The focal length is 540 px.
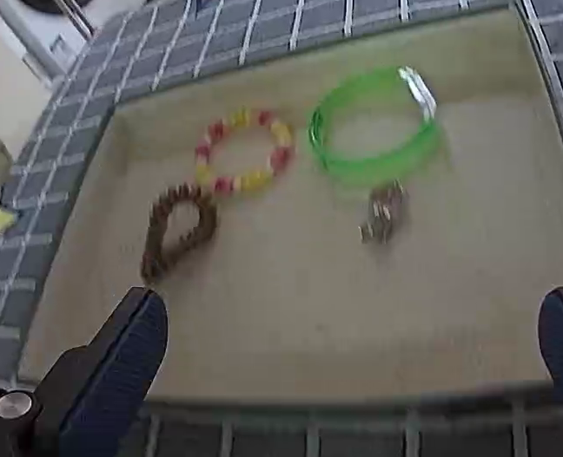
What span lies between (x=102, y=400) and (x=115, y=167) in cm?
30.8

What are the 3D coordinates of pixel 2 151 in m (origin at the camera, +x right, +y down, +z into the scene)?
(-0.404, -0.096, 0.687)

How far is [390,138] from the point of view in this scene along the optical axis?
0.282 metres

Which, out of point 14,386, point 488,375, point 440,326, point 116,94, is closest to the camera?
point 488,375

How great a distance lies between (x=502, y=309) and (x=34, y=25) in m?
1.582

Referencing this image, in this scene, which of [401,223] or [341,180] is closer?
[401,223]

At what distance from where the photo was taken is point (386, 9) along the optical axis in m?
0.353

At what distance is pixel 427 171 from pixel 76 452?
223 mm

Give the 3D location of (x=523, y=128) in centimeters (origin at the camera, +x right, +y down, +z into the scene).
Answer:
(12.3, -4.9, 25.0)

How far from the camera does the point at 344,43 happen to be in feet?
0.991

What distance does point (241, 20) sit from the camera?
16.80 inches

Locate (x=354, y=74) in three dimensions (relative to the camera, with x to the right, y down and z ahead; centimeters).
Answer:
(4.3, -9.2, 30.7)

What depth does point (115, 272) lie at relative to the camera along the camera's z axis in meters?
0.323

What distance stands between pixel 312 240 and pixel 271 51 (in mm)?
180

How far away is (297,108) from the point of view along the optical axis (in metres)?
0.324

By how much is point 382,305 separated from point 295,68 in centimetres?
16.1

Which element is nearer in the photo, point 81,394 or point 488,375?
point 81,394

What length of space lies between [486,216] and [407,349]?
72mm

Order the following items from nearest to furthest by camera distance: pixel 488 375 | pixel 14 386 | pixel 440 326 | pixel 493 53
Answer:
pixel 488 375 < pixel 440 326 < pixel 493 53 < pixel 14 386

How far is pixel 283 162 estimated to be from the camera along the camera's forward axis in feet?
1.003

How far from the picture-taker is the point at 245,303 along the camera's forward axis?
267 millimetres

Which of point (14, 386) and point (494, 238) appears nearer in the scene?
point (494, 238)

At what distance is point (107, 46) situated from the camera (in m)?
0.516
